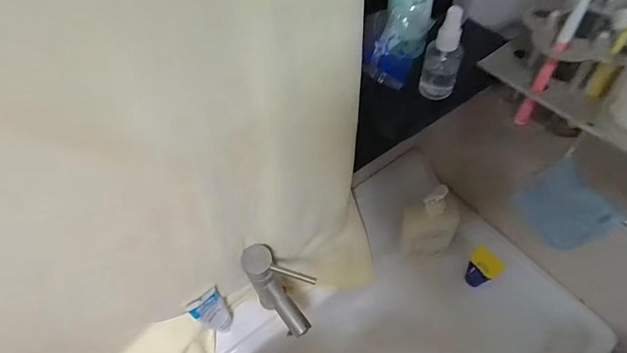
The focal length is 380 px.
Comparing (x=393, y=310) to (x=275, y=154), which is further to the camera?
(x=393, y=310)

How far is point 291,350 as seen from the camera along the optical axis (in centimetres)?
73.9

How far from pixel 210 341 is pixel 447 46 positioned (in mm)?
582

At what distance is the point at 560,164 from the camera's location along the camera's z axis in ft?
1.27

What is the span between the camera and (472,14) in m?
0.50

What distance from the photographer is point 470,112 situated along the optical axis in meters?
0.70

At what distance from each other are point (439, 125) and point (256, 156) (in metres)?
0.47

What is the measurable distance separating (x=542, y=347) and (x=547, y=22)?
0.54 m

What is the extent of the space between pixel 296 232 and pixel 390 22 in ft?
1.08

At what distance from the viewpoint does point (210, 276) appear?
0.53 m

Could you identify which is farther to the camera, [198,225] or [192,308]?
[192,308]

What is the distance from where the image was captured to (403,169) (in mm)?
830

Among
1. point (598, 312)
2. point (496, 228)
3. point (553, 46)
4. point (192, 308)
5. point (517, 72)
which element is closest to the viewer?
point (553, 46)

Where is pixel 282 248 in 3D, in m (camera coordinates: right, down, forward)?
(-0.050, 0.118, 0.613)

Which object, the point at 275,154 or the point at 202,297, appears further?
the point at 202,297

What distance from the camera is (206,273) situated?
0.52 metres

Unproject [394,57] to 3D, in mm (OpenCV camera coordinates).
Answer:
(93, -136, 437)

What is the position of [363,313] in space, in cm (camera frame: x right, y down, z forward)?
(9.9, 27.3, 74.8)

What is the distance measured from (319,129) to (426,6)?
0.18m

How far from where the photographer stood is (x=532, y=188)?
426 mm

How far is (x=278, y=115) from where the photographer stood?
0.40 metres

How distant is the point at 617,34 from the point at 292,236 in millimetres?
458

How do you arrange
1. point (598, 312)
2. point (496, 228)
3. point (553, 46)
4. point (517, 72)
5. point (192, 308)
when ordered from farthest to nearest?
1. point (496, 228)
2. point (598, 312)
3. point (192, 308)
4. point (517, 72)
5. point (553, 46)
